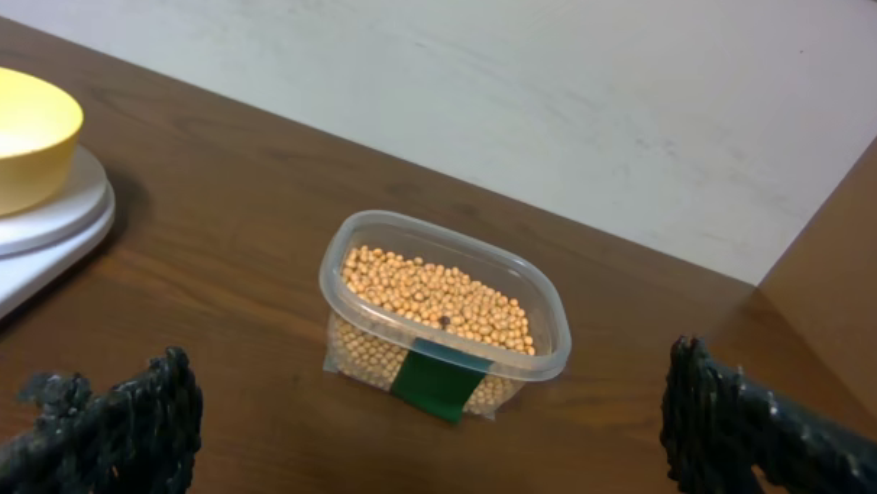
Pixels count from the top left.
For the slowest grab of the scale seen at (x=23, y=245), should the gripper parked at the left or right edge of the picture be used? right
If you cut the photo in half but wanted to keep the scale seen at (x=23, y=245), which half would you throw away, right or left? right
